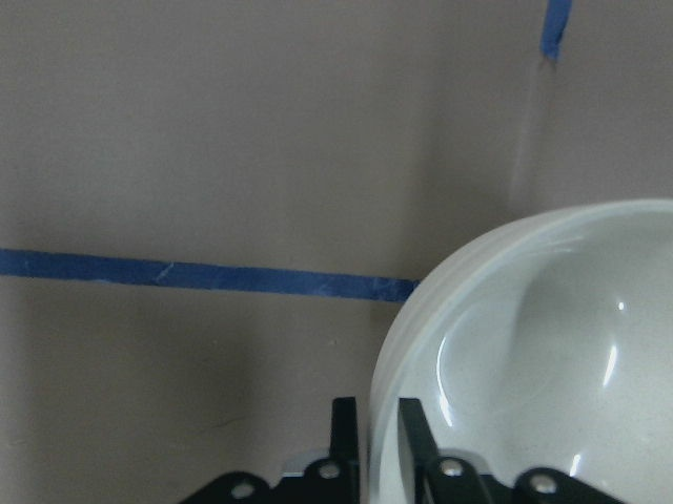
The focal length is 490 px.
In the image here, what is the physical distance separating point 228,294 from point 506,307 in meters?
0.109

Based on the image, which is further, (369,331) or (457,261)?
(369,331)

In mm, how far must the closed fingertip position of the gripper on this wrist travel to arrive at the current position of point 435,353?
44

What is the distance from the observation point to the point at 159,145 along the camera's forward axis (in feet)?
0.578

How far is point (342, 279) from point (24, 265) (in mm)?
118

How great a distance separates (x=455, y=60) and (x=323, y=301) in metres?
0.107

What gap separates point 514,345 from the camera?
0.647 feet

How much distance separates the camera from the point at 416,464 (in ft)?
0.393

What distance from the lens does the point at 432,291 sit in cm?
16.2

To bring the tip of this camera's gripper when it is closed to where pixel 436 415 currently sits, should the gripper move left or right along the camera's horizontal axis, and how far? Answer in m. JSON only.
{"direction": "right", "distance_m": 0.027}

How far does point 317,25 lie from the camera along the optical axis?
0.175m

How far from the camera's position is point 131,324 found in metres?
0.188

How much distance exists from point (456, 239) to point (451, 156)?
0.034 m

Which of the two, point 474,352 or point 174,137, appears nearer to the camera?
point 174,137

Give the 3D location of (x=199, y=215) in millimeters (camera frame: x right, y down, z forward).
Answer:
(-53, -14, 183)

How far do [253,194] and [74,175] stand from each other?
6.4 cm

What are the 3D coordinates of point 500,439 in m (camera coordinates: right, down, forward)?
(0.067, 0.078, 0.204)

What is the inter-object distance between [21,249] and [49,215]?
0.054 feet

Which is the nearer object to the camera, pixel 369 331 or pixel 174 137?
pixel 174 137

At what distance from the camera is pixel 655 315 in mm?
189

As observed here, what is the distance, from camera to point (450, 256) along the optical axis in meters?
0.185

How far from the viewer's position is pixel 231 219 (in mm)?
185

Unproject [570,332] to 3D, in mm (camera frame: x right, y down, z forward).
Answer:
(94, 32, 197)

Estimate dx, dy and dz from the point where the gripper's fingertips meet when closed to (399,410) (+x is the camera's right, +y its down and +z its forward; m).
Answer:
(0.006, -0.010, -0.011)

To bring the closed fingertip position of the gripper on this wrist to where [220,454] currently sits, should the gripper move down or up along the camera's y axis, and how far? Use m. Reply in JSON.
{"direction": "down", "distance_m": 0.027}
